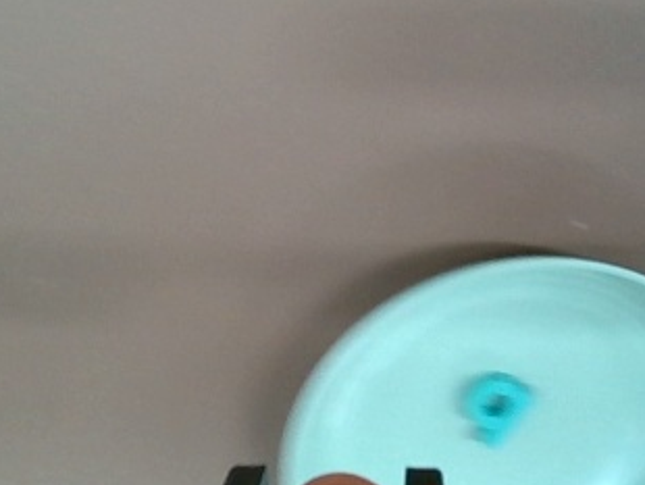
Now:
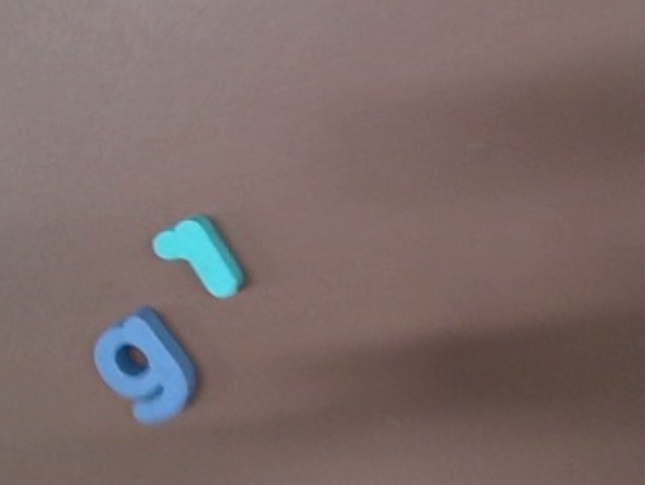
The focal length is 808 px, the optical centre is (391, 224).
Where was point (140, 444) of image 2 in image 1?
out of view
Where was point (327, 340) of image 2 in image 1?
out of view
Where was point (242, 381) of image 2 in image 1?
out of view
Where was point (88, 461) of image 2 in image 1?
out of view
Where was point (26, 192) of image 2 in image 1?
out of view
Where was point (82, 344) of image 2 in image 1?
out of view
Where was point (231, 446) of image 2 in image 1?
out of view
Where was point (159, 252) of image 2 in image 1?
out of view
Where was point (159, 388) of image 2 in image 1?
out of view
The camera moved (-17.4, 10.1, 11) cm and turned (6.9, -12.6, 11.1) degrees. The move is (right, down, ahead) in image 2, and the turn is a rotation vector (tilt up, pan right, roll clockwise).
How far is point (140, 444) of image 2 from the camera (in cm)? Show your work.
Match in image 1: out of view, so can't triangulate
Estimated depth ≈ 26.1 cm
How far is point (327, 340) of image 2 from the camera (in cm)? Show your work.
Match in image 1: out of view, so can't triangulate
Estimated depth ≈ 24.7 cm
